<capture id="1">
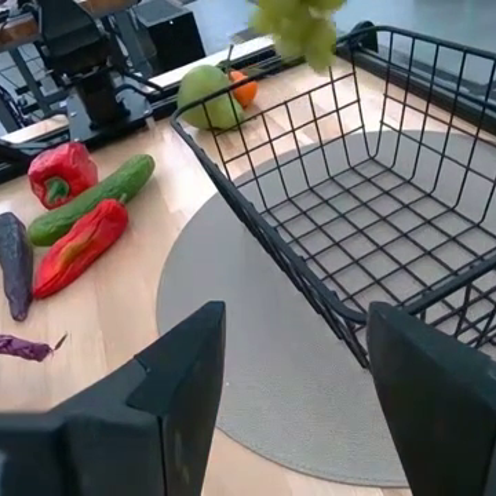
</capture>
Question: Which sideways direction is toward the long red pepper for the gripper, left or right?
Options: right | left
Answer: left

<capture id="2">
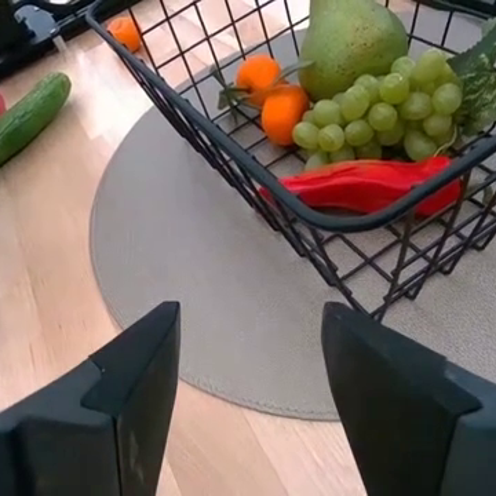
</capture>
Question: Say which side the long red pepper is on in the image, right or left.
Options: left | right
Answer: right

